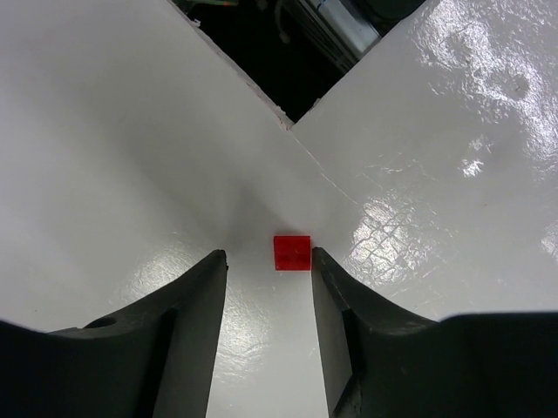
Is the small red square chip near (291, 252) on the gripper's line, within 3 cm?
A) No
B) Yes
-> B
